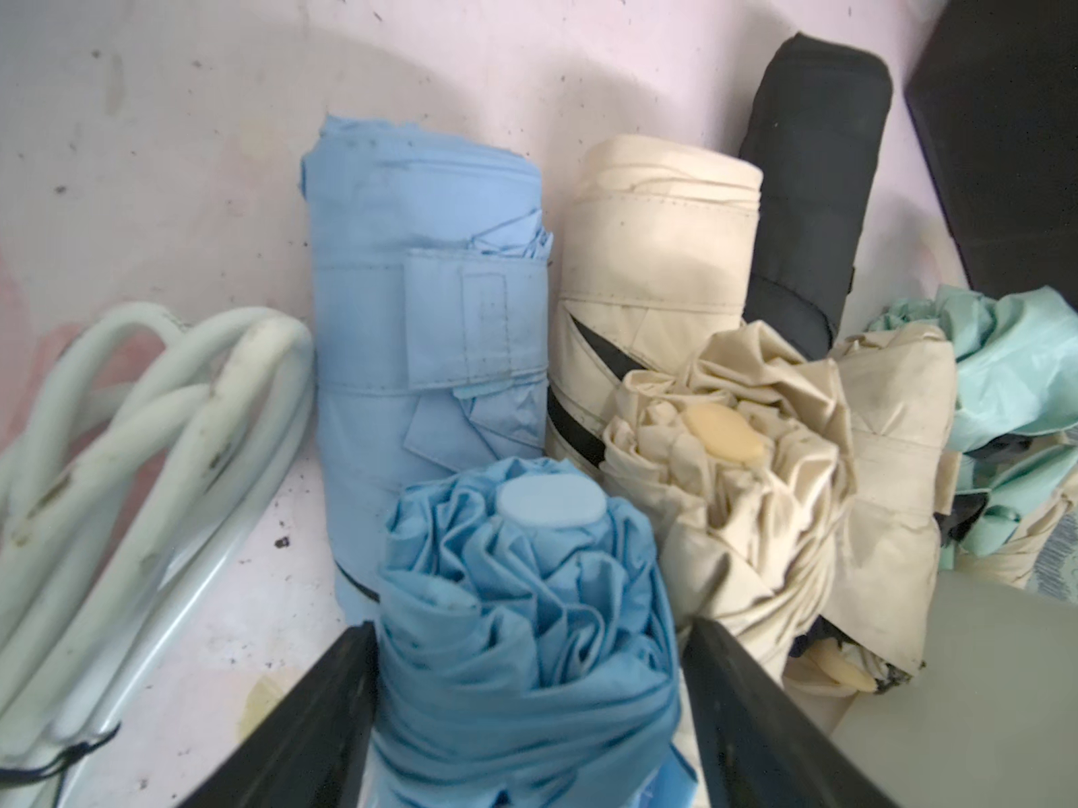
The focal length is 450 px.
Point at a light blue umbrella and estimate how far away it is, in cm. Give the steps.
Location: (525, 559)
Edge pixels: (376, 633), (674, 633)
Size in pixels = 674 − 376 = 298 px
Real size ≈ 5.0 cm
Depth = focal length × real size / size in pixels = 450 × 5.0 / 298 = 7.6 cm
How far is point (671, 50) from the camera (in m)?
0.182
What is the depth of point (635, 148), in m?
0.128
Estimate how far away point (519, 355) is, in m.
0.118
